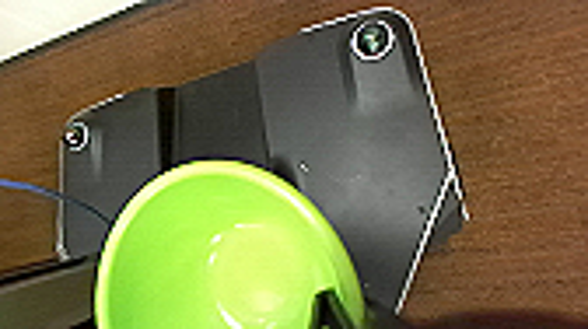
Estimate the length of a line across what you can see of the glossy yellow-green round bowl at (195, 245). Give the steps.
True size: about 10.5 cm
Edge pixels: (106, 245), (341, 245)
Apparent size = 341 - 106 = 235 px
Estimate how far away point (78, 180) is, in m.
0.583
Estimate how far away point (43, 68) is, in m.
0.908
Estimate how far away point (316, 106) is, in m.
0.441
